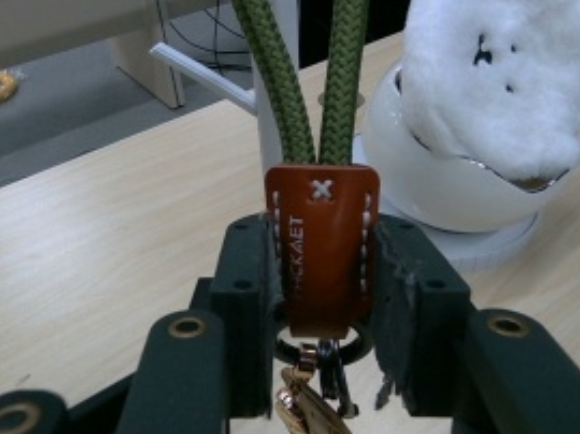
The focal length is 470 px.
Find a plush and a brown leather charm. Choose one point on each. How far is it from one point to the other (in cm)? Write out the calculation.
Plush: at (505, 31), depth ~ 27.6 cm
Brown leather charm: at (323, 196), depth ~ 9.6 cm
Difference across the image ~ 16.4 cm
Depth difference = 27.6 - 9.6 = 18.0 cm
Distance = sqrt(difference across the image**2 + depth difference**2) = sqrt(16.4**2 + 18.0**2) = 24.4 cm
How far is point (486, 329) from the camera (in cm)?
6.9
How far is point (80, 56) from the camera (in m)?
2.191
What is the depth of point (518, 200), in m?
0.267
